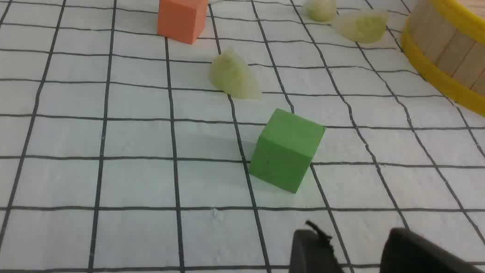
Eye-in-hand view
Report the depth value at the white tablecloth located at (29, 177). (in cm) Roughly is fine. Number only.
25
How wide must the gripper open to fit around the green cube located at (285, 150) in cm? Roughly is fine. Number only.
3
If I drew a straight line from the orange cube located at (182, 13) to the white tablecloth located at (29, 177), how long would it be in cm? Roughly is fine. Number only.
20
